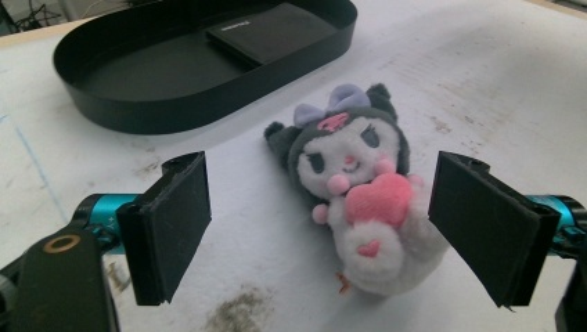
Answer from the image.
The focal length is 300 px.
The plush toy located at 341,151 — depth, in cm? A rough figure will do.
15cm
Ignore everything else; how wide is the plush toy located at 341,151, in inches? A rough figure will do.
2in
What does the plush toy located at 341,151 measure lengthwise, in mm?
102mm
